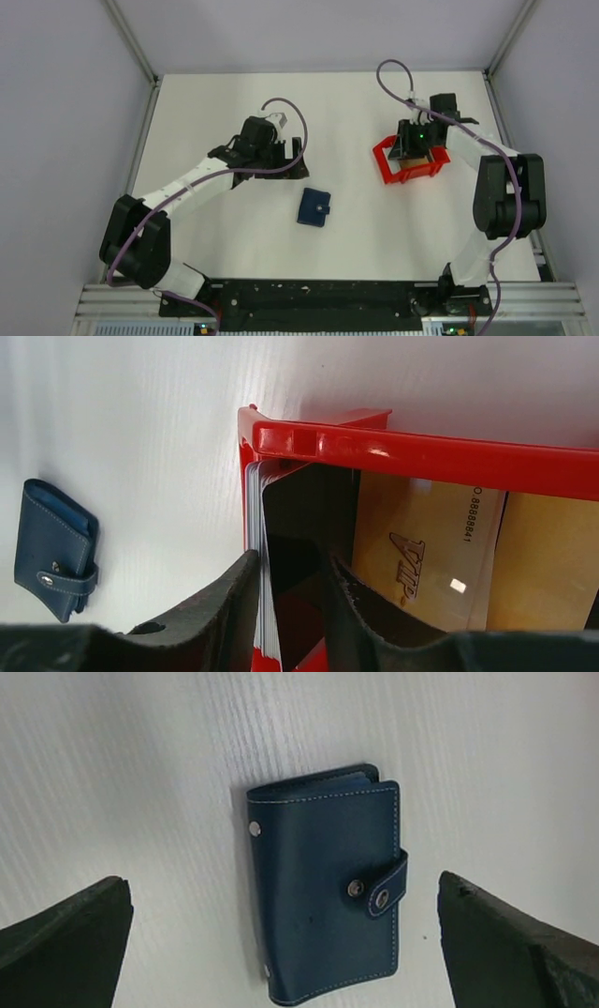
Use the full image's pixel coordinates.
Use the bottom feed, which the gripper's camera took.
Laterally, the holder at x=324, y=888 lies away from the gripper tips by 2 centimeters to the right.
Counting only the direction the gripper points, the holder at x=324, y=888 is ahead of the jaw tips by 5 centimeters.
